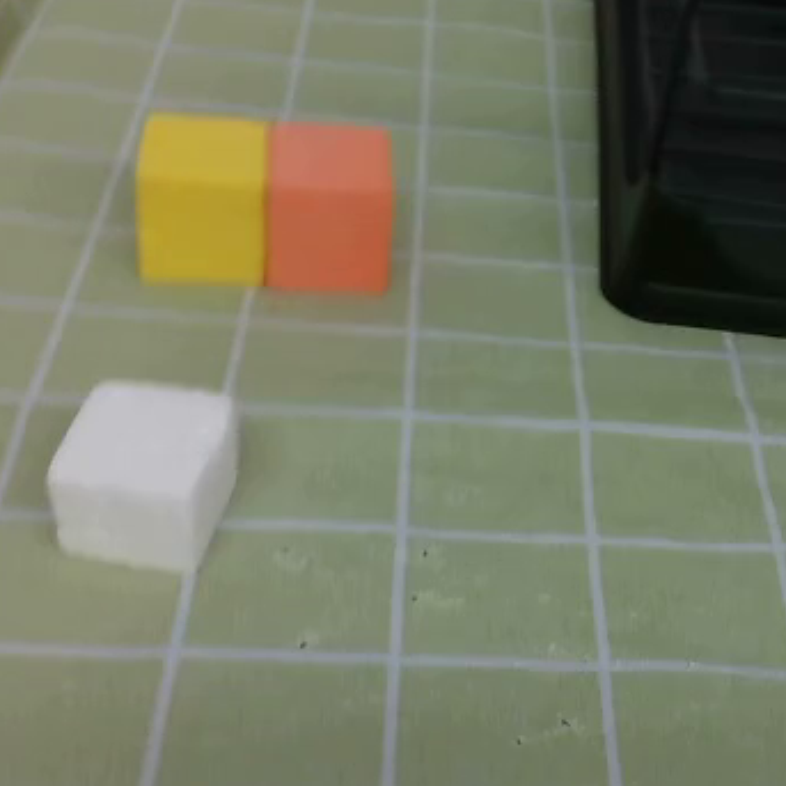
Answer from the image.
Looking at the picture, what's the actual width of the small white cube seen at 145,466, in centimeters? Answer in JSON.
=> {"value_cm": 4.1}
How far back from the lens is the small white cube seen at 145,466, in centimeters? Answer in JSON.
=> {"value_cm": 32.0}
